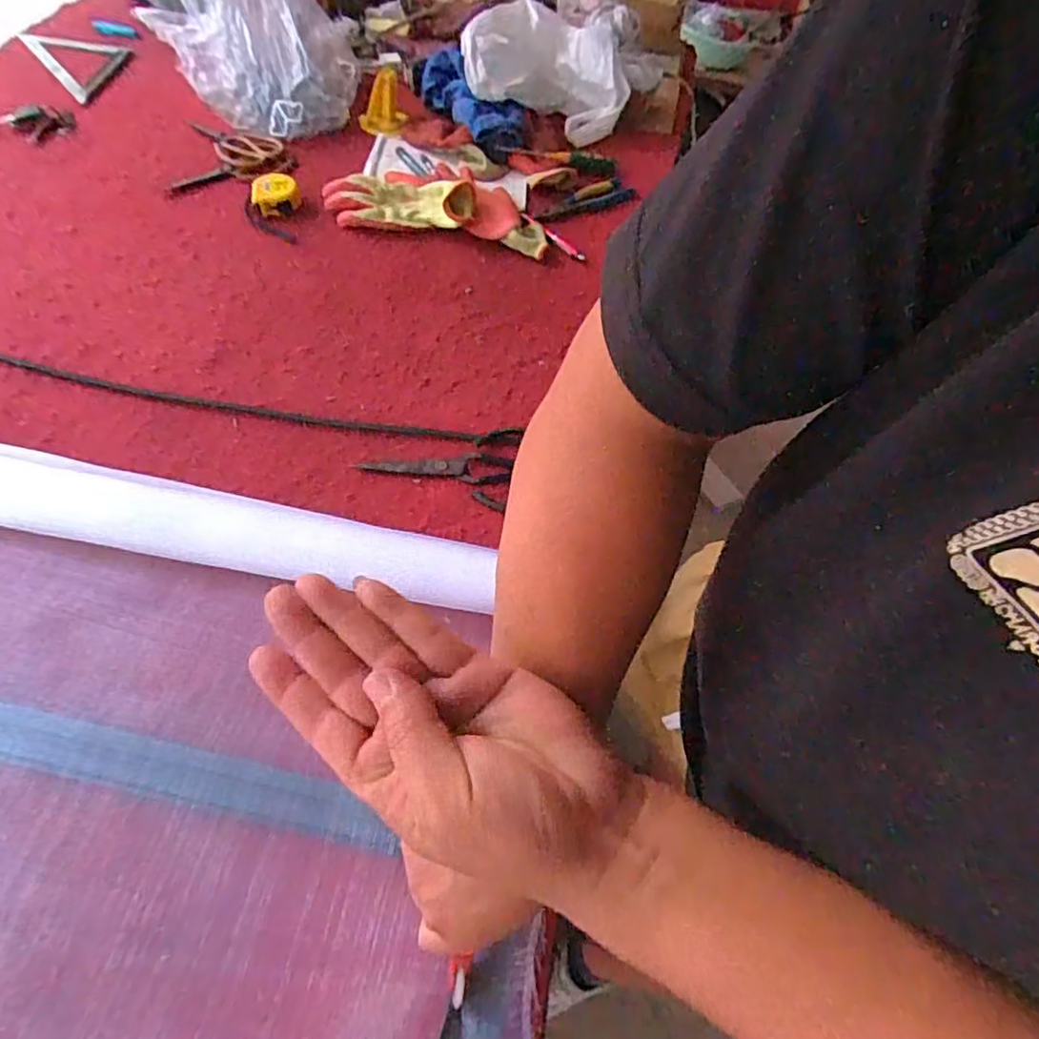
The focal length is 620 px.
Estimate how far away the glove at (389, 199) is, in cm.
92.1
